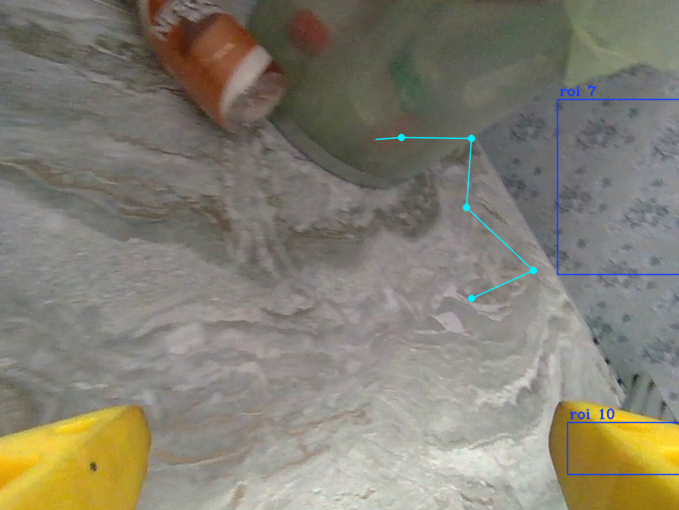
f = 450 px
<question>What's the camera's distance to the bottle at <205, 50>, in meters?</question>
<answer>0.282 m</answer>
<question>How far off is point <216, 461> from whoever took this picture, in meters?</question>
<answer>0.236 m</answer>
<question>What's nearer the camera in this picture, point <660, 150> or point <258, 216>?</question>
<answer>point <258, 216></answer>
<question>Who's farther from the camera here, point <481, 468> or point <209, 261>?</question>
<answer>point <481, 468></answer>
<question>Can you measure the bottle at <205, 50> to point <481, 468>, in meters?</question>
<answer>0.361 m</answer>
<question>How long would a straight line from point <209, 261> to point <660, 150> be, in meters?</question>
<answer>0.532 m</answer>
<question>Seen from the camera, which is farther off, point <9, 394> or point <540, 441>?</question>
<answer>point <540, 441></answer>
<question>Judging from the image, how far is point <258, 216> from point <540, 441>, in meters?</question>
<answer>0.322 m</answer>
